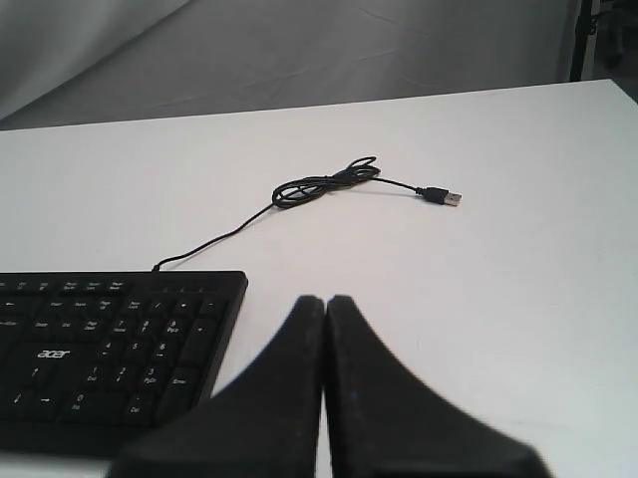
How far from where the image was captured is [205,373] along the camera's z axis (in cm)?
30.4

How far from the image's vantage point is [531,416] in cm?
27.4

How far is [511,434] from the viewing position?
0.877 ft

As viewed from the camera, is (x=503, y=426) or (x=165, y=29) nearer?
(x=503, y=426)

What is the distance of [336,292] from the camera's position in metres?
0.374

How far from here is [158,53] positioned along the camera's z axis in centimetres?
105.1

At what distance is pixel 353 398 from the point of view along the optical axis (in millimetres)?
71

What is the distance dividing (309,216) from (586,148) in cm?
28.9

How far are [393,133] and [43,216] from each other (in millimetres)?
395

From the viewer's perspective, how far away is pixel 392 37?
3.331 ft

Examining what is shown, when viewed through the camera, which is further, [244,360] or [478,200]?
[478,200]

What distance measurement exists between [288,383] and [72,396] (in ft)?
0.910

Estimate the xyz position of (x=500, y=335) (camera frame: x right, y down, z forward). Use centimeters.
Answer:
(11.9, 7.6, 32.2)

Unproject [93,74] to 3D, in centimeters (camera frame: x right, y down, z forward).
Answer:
(-49.0, -31.6, 108.1)

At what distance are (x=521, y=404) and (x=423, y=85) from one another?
2.913 ft

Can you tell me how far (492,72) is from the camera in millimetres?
1044

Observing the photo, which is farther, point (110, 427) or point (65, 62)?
point (65, 62)

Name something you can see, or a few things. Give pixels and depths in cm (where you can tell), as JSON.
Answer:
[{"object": "cable coil", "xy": [325, 184]}, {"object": "keyboard", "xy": [111, 348], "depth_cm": 32.6}]
